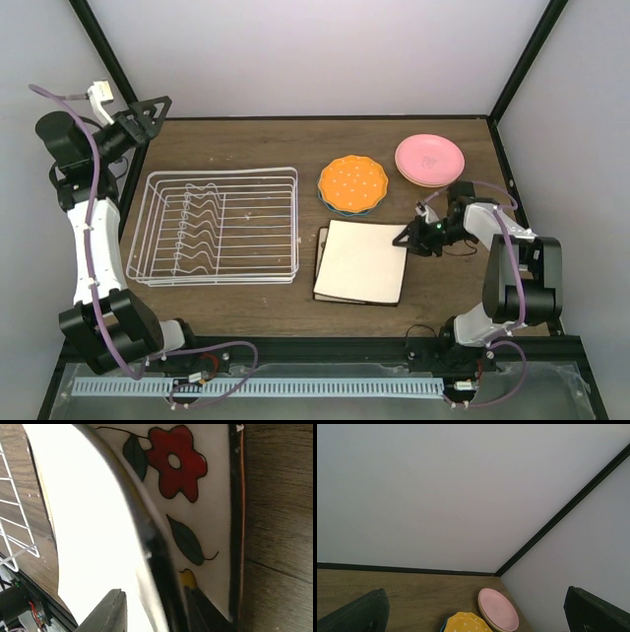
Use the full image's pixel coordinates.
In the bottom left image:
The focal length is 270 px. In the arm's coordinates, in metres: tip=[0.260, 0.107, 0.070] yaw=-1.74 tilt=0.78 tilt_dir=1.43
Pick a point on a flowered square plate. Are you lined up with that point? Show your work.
Flowered square plate: pixel (206, 481)
Where the gripper would land if it went straight down: (154, 604)
Error right in the picture ≈ -0.015 m (measured in the arm's xy plane; from this camera angle, the point appears right of the landing spot)
Error up in the picture ≈ 0.030 m
Picture right, in the arm's axes = (cos(yaw), sin(yaw)) = (cos(-1.74), sin(-1.74)) = (-0.168, -0.986)
Picture up, in the arm's axes = (-sin(yaw), cos(yaw)) = (0.986, -0.168)
Move = error right · picture right + error up · picture up = -0.015 · (-0.168, -0.986) + 0.030 · (0.986, -0.168) = (0.032, 0.010) m
New position = tip + move = (0.260, 0.107) + (0.032, 0.010) = (0.292, 0.117) m
Distance to move = √(0.032² + 0.010²) = 0.034 m
Lined up (within 0.02 m)? 0.034 ≥ 0.02, so no
